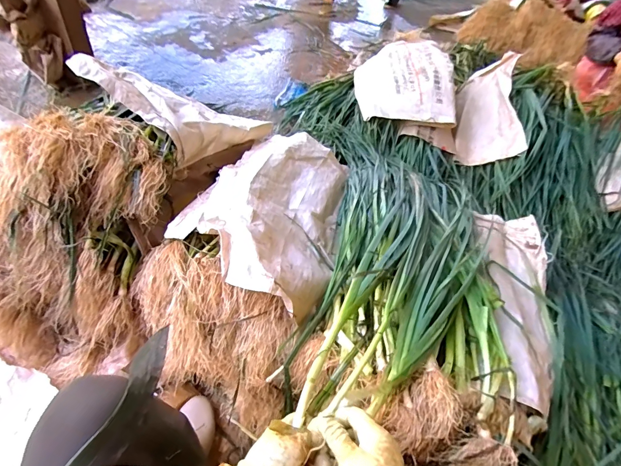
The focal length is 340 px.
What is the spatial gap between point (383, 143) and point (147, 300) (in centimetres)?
88.6

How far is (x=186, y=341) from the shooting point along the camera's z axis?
2.101 feet

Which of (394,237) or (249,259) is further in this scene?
(394,237)

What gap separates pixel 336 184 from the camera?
2.914 ft

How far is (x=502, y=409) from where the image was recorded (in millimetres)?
550

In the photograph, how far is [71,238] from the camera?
63.1cm

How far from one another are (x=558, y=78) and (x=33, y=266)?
72.19 inches

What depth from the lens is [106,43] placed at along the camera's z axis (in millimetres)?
1786

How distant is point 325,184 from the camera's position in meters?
0.850

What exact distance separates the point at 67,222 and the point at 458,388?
2.458 ft

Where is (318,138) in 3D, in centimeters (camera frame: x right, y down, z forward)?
(2.1, -30.0, 111.3)

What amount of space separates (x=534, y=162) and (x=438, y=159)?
31.2 cm

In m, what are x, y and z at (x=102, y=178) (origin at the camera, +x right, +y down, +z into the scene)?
(-0.398, -0.104, 0.630)

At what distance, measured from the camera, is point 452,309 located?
598mm

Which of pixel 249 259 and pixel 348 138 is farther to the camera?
pixel 348 138

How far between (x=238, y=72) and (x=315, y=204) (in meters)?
1.326

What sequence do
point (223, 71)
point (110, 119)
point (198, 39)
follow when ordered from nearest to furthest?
point (110, 119)
point (223, 71)
point (198, 39)

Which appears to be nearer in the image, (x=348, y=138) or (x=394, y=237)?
(x=394, y=237)

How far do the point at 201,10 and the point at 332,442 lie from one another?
268.5 centimetres

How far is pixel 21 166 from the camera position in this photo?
569 millimetres

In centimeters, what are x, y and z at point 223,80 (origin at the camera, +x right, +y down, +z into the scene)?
(-43.6, -74.9, 169.6)

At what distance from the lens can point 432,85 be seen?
1.211 meters

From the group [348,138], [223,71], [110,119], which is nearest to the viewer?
[110,119]
